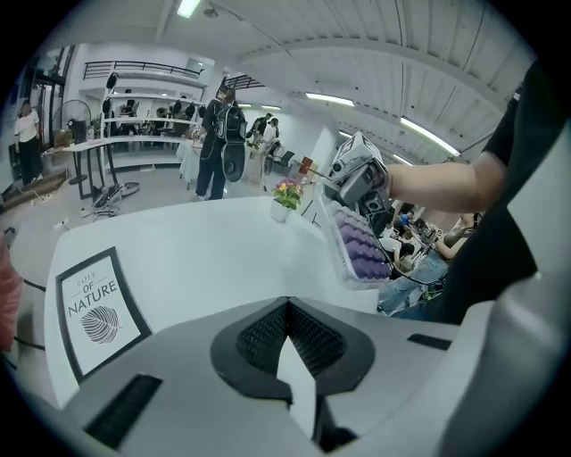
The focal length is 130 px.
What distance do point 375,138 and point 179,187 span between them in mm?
5598

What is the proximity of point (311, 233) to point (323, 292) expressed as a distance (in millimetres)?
270

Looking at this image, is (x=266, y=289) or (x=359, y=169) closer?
(x=359, y=169)

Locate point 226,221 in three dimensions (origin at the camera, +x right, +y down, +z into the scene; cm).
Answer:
(-17.8, -2.5, 38.5)

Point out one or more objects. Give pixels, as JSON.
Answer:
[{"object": "calculator", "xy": [361, 245]}]

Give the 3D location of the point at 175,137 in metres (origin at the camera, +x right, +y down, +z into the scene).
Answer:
(-2.488, -2.112, 2.165)

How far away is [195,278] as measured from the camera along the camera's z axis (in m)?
0.217

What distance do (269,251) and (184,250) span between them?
210 mm

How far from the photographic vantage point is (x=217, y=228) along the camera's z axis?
1.146 feet

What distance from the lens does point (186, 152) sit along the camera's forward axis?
153.5cm

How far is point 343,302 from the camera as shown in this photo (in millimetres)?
319

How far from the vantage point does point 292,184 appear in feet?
1.463

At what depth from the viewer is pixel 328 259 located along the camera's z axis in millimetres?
451

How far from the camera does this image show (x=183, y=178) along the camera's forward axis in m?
2.087

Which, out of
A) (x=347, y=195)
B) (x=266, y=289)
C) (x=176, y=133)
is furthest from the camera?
(x=176, y=133)

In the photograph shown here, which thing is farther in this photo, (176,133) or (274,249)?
(176,133)

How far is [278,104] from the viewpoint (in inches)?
159.17

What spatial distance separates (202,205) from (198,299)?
312mm
